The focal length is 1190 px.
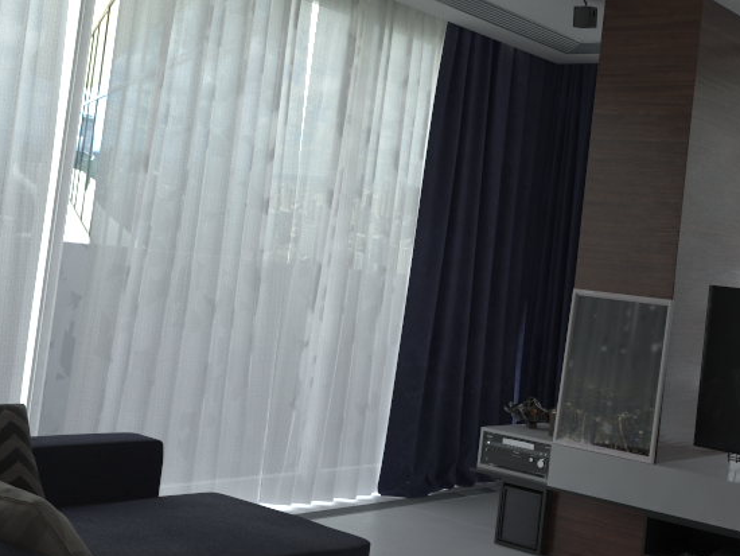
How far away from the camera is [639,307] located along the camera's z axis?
16.9ft

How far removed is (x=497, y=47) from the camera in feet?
22.1

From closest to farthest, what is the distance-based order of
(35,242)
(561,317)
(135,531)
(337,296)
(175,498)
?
(135,531) → (175,498) → (35,242) → (337,296) → (561,317)

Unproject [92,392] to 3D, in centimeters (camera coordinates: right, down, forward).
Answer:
(-111, 45, 492)

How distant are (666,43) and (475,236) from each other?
6.15ft

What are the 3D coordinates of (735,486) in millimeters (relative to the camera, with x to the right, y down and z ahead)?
(1479, 845, 4779)

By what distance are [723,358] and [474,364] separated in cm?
200

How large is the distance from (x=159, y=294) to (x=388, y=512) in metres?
1.72

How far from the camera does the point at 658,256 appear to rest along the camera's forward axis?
5.12m

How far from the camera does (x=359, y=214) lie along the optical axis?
6.05m

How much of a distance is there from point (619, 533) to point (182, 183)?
2408 mm

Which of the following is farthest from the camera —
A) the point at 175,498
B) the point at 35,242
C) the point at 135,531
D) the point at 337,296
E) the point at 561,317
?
the point at 561,317

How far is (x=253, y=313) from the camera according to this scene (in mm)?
5489

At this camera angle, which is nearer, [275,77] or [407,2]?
[275,77]

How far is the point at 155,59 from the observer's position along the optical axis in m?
4.92

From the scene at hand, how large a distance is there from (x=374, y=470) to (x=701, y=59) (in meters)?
2.75

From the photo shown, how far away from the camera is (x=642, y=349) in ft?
16.8

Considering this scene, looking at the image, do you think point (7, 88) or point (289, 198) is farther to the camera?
point (289, 198)

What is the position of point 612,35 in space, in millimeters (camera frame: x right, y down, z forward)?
(1113, -1111, 5332)

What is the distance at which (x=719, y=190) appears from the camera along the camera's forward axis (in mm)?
5329

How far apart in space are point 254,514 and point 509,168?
3307 mm

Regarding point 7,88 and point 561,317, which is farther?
point 561,317

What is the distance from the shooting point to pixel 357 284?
19.9ft
